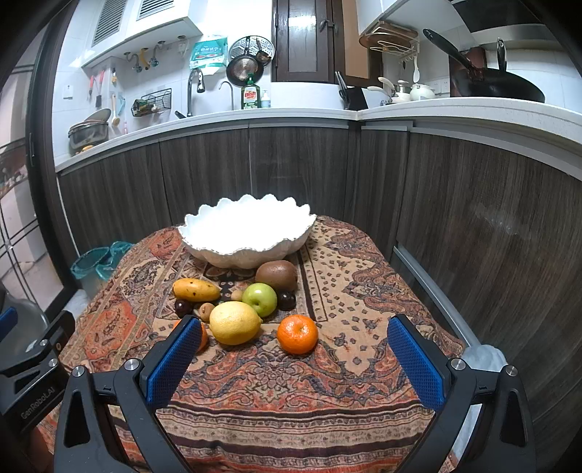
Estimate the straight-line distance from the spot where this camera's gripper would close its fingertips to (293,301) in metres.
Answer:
0.191

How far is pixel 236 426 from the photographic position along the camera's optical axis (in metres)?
0.162

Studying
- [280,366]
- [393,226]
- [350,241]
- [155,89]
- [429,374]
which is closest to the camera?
[429,374]

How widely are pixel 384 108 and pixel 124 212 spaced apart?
1.192 meters

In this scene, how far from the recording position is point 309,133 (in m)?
0.797

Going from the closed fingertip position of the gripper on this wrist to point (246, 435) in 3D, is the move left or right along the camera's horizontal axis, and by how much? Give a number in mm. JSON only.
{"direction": "left", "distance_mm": 47}

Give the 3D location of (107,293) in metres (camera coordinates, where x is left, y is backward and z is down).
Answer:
(0.356, -0.312, 0.082)

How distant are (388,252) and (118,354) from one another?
2.287ft

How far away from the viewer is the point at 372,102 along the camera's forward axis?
112.2 centimetres

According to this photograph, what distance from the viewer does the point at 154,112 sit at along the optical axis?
1091mm

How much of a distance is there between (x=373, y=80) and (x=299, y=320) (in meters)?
1.655

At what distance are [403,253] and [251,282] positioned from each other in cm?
42.8

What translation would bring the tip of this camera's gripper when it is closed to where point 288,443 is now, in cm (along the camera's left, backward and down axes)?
(0.7, -2.0, 14.0)

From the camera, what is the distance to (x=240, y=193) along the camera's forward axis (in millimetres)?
900

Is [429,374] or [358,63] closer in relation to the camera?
[429,374]

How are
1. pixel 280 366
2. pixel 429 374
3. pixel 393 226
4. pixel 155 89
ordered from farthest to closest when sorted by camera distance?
1. pixel 155 89
2. pixel 393 226
3. pixel 280 366
4. pixel 429 374

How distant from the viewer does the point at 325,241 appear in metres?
0.498

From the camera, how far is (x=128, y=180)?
807 mm

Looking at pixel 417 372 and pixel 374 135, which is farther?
pixel 374 135

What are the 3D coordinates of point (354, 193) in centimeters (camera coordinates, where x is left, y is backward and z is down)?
(-25.9, -92.9, -24.9)

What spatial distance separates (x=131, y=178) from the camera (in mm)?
803

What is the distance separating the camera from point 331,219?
60.4 centimetres

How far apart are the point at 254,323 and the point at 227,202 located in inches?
15.40

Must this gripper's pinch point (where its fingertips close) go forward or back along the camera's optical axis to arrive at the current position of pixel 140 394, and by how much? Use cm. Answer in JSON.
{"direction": "back", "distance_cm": 8.1}

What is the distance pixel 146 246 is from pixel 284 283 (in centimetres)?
39.0

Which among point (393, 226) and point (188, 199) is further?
point (188, 199)

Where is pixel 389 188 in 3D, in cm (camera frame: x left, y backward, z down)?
(-28.0, -60.2, -18.3)
